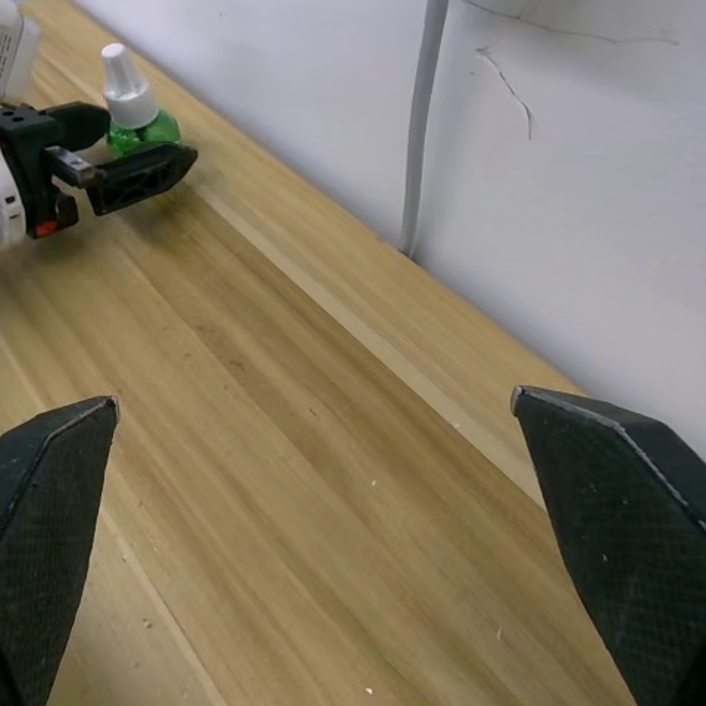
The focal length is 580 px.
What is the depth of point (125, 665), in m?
0.211
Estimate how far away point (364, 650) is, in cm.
20.6
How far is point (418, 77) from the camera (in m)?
0.253
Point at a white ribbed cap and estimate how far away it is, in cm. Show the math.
Location: (130, 99)
Edge pixels: (105, 92), (145, 79)
Size in pixels = sqrt((145 - 105)^2 + (92 - 79)^2) = 42 px
Real size ≈ 2.6 cm
Distance = focal length * real size / size in pixels = 580 * 2.6 / 42 = 35.9 cm
